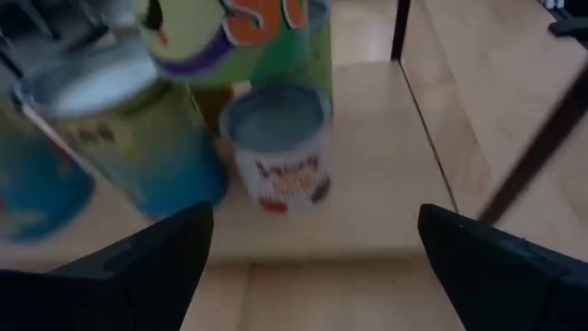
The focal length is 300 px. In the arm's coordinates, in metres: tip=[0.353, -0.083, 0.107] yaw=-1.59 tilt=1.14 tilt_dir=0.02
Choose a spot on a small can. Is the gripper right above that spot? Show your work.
Small can: at (276, 147)
Going straight down, the gripper lands at: (329, 324)
Offset right in the picture ~ -0.023 m
Offset up in the picture ~ 0.060 m
Picture right, in the arm's axes = (cos(yaw), sin(yaw)) = (cos(-1.59), sin(-1.59)) = (-0.019, -1.000)
Picture up, in the arm's axes = (-sin(yaw), cos(yaw)) = (1.000, -0.019)
Move = offset right * picture right + offset up * picture up = -0.023 * (-0.019, -1.000) + 0.060 * (1.000, -0.019) = (0.060, 0.022) m
New position = tip + move = (0.353, -0.083) + (0.060, 0.022) = (0.413, -0.061) m
Length of the move = sqrt(0.060**2 + 0.022**2) = 0.064 m
Lined up (within 0.02 m)? 0.064 >= 0.02, so no
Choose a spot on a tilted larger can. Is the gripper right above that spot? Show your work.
Tilted larger can: at (120, 137)
Going straight down, the gripper lands at: (329, 324)
Offset right in the picture ~ -0.091 m
Offset up in the picture ~ 0.043 m
Picture right, in the arm's axes = (cos(yaw), sin(yaw)) = (cos(-1.59), sin(-1.59)) = (-0.019, -1.000)
Picture up, in the arm's axes = (-sin(yaw), cos(yaw)) = (1.000, -0.019)
Move = offset right * picture right + offset up * picture up = -0.091 * (-0.019, -1.000) + 0.043 * (1.000, -0.019) = (0.045, 0.090) m
New position = tip + move = (0.353, -0.083) + (0.045, 0.090) = (0.398, 0.007) m
Length of the move = sqrt(0.045**2 + 0.090**2) = 0.101 m
Lined up (within 0.02 m)? 0.101 >= 0.02, so no
